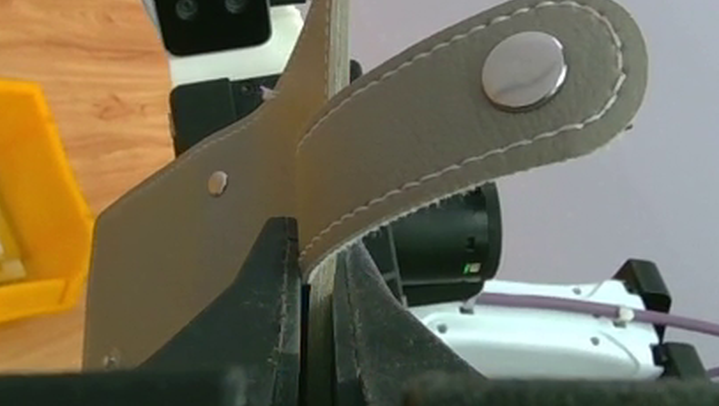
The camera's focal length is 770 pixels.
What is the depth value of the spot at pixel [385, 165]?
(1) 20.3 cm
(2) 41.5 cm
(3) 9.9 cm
(3) 9.9 cm
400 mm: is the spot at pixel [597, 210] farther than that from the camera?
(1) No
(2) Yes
(2) Yes
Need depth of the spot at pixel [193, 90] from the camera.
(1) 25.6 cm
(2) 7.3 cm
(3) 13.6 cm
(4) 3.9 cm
(1) 25.6 cm
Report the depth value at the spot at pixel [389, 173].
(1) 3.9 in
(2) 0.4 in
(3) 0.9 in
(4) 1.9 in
(1) 3.9 in
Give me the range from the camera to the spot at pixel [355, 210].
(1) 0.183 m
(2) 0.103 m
(2) 0.103 m
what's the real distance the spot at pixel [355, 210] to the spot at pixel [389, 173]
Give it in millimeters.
8 mm
